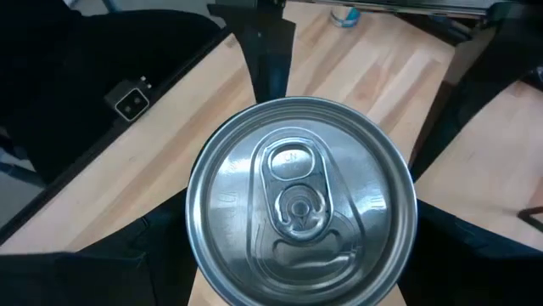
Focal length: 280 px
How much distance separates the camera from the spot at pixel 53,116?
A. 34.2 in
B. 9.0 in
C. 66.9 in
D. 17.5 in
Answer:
D
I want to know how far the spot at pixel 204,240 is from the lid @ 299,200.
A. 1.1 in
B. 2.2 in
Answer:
A
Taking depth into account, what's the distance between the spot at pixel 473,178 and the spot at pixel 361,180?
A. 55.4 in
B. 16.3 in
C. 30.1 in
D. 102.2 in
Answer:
B
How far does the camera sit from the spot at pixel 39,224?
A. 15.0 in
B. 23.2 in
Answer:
A
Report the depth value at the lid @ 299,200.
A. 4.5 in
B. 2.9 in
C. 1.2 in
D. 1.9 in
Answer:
B
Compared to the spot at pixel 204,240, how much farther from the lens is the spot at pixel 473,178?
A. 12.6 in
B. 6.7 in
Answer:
A
